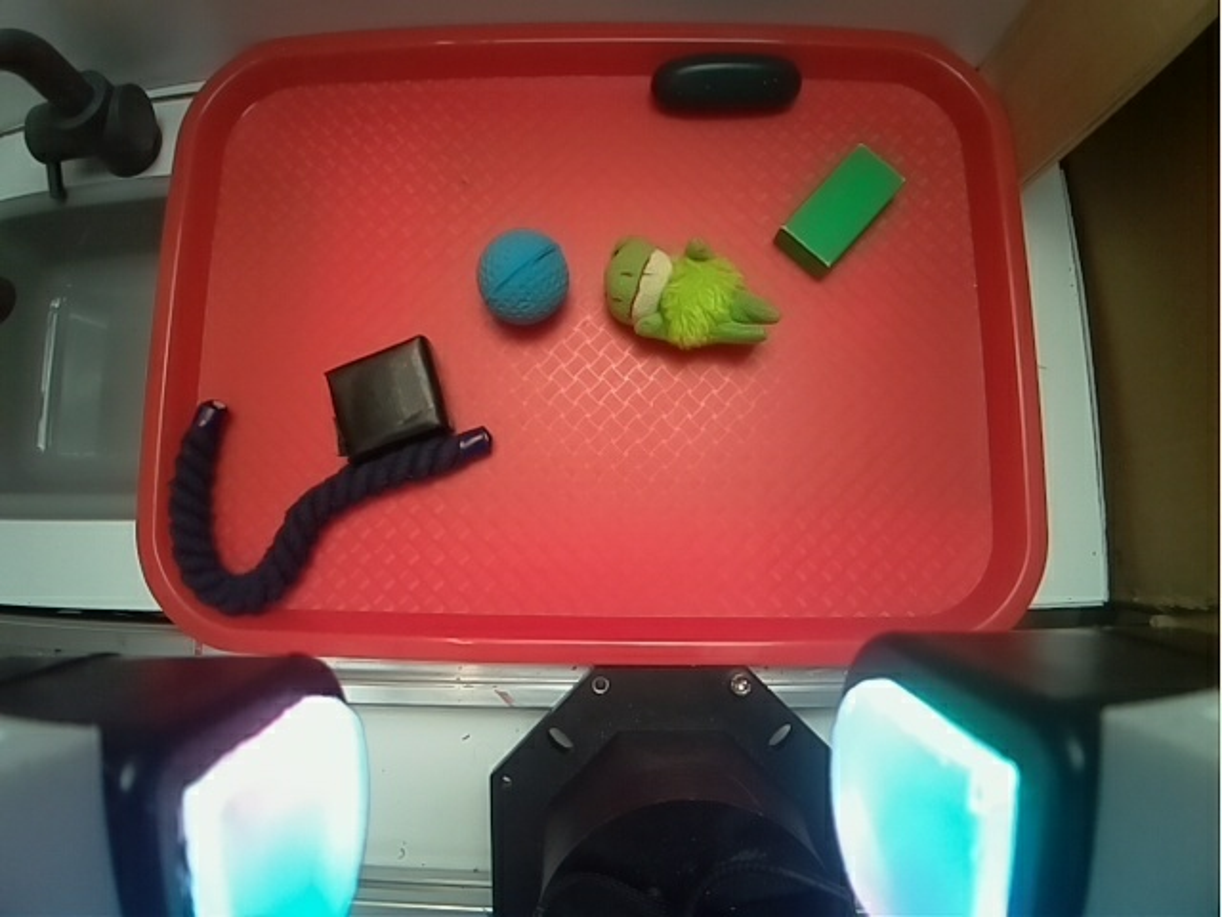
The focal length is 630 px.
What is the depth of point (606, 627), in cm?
28.4
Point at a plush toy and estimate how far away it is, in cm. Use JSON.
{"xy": [682, 295], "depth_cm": 27.9}
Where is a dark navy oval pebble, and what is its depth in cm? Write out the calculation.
Location: (726, 83)
Edges: (652, 84), (799, 84)
Span in pixels = 799 - 652 = 147 px
Real span ≈ 7.3 cm
Depth = focal length · real span / span in pixels = 630 · 7.3 / 147 = 31.3 cm
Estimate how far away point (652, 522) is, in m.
0.296
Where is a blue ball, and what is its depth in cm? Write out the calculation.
Location: (524, 276)
Edges: (523, 230), (523, 325)
Span in pixels = 325 - 230 = 95 px
Real span ≈ 4.2 cm
Depth = focal length · real span / span in pixels = 630 · 4.2 / 95 = 27.9 cm
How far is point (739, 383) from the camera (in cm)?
30.2
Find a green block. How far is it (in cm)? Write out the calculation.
Location: (841, 205)
Edges: (817, 189), (863, 232)
Span in pixels = √((863 - 817)² + (232 - 189)²) = 63 px
Real span ≈ 3.0 cm
Depth = focal length · real span / span in pixels = 630 · 3.0 / 63 = 30.0 cm
